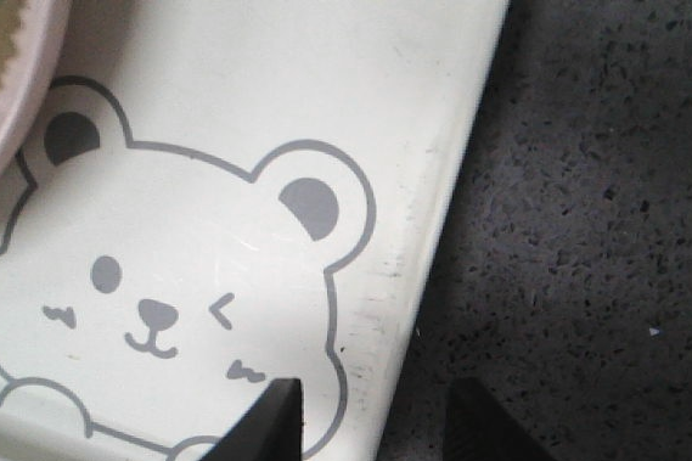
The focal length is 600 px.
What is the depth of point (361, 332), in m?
0.160
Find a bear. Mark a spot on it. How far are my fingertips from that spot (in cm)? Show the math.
Where the fingertips would meet: at (377, 419), depth ≈ 12.0 cm
Bear: at (162, 273), depth ≈ 16.8 cm
Ahead = object depth − fingertip depth = 16.8 − 12.0 = 4.8 cm
Right of the fingertips ≈ -6.0 cm
Down from the fingertips ≈ -2.9 cm
Straight-line distance = √(ahead² + right² + down²) = √(4.8² + (-6.0)² + (-2.9)²) = 8.2 cm
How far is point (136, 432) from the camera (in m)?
0.175
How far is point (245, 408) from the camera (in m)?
0.169
